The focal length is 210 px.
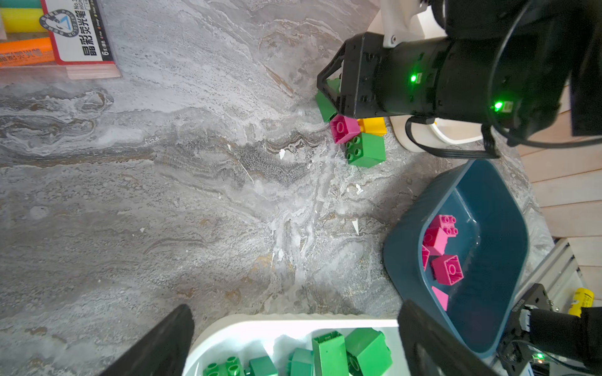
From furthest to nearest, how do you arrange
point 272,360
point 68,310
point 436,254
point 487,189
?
point 487,189
point 436,254
point 272,360
point 68,310

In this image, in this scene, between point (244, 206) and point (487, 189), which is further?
point (487, 189)

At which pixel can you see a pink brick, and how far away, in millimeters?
[343,128], 277 millimeters

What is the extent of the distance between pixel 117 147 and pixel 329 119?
241mm

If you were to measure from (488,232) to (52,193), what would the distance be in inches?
22.35

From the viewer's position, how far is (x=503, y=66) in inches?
5.05

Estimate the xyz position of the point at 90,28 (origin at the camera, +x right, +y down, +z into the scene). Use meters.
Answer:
(-0.182, -0.139, 0.188)

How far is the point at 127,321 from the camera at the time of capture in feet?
0.569

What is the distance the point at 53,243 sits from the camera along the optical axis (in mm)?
165

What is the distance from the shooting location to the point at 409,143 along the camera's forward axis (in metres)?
0.328

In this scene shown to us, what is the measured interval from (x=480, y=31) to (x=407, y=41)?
8.2 cm

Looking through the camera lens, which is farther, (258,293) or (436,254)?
(436,254)

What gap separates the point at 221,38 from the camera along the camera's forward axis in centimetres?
25.6

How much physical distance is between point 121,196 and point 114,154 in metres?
0.038

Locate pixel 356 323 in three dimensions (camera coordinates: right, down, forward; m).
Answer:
(0.052, 0.103, 0.179)

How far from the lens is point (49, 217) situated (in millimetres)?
167

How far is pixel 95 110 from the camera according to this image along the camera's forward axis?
7.59 inches

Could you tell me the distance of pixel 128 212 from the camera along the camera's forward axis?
18.7cm
